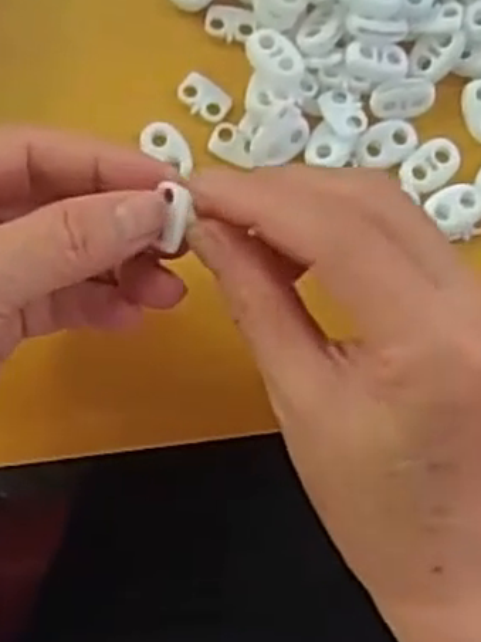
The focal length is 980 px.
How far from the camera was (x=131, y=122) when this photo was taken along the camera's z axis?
0.335 meters

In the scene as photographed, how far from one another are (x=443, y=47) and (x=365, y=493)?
16.1 cm

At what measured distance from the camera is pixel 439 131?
1.116 feet

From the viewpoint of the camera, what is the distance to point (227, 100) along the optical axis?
0.334 meters

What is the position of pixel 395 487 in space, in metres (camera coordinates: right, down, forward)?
(0.040, 0.043, 0.252)

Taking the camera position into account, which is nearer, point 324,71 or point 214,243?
point 214,243

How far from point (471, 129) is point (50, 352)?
0.533 ft

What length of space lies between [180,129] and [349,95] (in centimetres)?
5.9

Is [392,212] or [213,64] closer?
[392,212]

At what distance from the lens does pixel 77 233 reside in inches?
9.77

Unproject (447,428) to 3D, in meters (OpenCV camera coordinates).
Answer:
(0.051, 0.026, 0.240)

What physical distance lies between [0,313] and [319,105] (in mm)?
143

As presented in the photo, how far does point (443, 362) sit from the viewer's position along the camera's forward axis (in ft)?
0.763

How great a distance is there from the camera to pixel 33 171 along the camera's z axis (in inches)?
10.32

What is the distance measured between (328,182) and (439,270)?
3.6 cm

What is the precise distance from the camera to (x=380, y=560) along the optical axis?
27.3cm

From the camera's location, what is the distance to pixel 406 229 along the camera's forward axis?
25.0 centimetres

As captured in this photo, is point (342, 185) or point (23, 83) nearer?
point (342, 185)

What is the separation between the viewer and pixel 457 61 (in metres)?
0.337

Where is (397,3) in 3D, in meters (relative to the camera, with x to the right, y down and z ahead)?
(0.053, -0.106, 0.326)

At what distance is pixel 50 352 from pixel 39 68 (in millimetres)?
100
